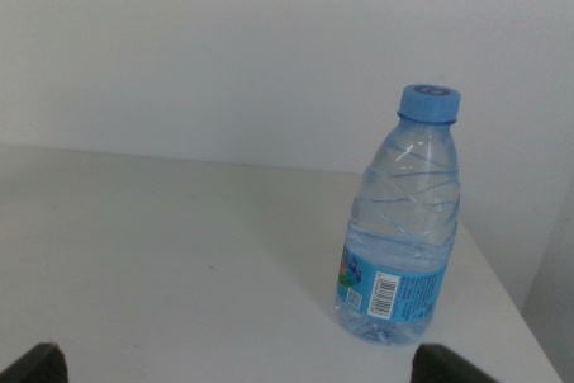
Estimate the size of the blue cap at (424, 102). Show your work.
Physical size ≈ 3.0 cm
Opposite edges: (401, 100), (457, 107)
Size in the image = √((457 − 401)² + (107 − 100)²) = 56 px
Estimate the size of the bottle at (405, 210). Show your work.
Physical size ≈ 16.6 cm
Opposite edges: (375, 341), (435, 87)
Size in the image = √((435 − 375)² + (341 − 87)²) = 261 px
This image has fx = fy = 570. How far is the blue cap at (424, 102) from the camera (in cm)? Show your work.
Distance from the camera = focal length × physical size ÷ size in the image = 570 × 3.0 ÷ 56 = 30.5 cm
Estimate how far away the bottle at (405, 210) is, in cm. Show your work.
Distance from the camera = focal length × physical size ÷ size in the image = 570 × 16.6 ÷ 261 = 36.3 cm
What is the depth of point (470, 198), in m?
0.668
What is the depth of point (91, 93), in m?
0.630
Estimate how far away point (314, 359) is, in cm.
37.2
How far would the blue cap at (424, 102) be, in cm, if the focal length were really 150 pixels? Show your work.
Distance from the camera = focal length × physical size ÷ size in the image = 150 × 3.0 ÷ 56 = 8.0 cm
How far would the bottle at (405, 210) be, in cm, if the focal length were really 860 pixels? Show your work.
Distance from the camera = focal length × physical size ÷ size in the image = 860 × 16.6 ÷ 261 = 54.7 cm
